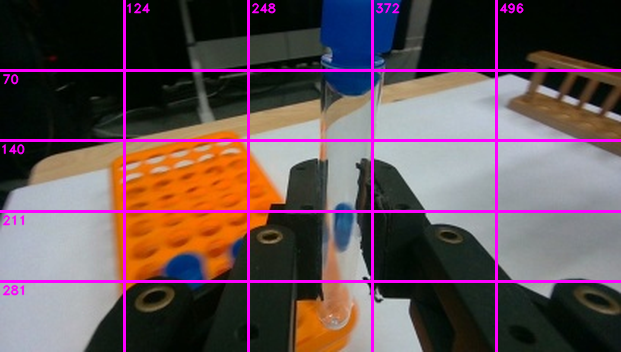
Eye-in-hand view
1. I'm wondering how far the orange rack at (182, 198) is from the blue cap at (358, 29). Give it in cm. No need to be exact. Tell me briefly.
It's about 24 centimetres.
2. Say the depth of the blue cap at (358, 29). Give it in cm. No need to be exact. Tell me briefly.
6 centimetres.
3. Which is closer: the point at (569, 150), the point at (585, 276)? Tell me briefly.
It's the point at (585, 276).
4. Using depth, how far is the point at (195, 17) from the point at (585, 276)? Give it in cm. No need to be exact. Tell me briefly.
Somewhere around 190 centimetres.
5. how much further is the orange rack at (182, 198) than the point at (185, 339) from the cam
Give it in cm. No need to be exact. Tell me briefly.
Around 21 centimetres, I think.
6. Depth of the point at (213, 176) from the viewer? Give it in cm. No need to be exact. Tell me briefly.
Roughly 29 centimetres from the viewpoint.
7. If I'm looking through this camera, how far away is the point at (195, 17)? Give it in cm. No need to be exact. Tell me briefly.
Its depth is about 169 centimetres.
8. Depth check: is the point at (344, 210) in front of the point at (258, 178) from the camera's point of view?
yes
